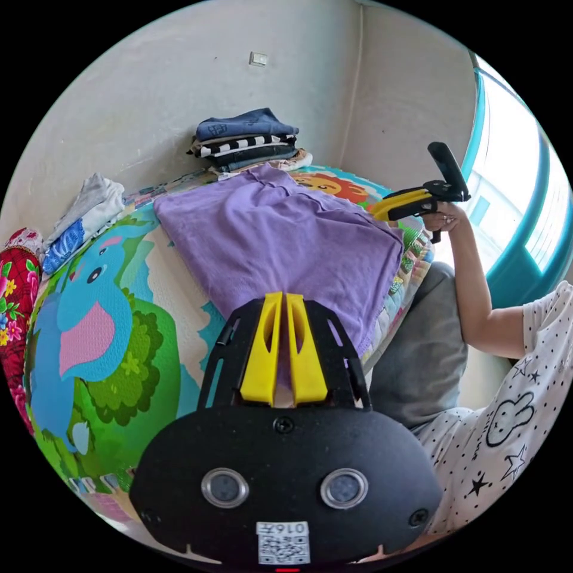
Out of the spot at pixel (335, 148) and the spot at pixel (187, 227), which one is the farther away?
the spot at pixel (335, 148)

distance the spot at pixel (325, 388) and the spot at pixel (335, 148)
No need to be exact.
84 in

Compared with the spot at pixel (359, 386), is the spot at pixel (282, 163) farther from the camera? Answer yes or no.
yes

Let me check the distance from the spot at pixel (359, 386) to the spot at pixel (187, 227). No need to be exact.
14 in

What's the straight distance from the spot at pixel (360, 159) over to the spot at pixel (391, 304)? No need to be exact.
77 in

